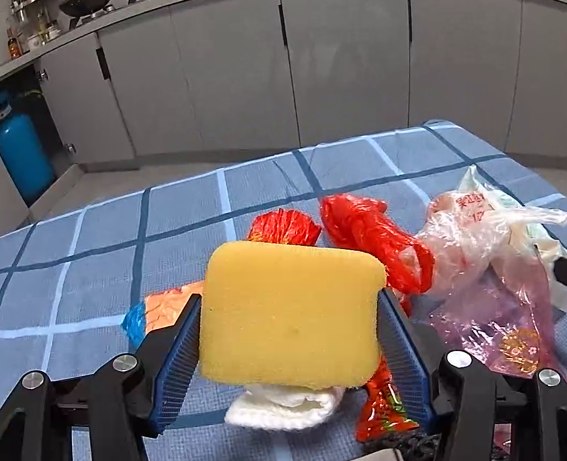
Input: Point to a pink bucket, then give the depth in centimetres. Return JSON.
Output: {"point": null, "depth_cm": null}
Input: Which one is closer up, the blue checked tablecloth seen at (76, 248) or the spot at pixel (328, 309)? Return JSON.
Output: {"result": "spot at pixel (328, 309)"}
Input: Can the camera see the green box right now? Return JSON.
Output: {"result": false}
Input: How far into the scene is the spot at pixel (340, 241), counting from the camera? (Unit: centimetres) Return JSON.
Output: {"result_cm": 26.9}
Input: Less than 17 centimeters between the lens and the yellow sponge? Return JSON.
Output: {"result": true}
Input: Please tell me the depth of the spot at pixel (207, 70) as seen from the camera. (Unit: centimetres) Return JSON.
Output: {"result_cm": 115.4}
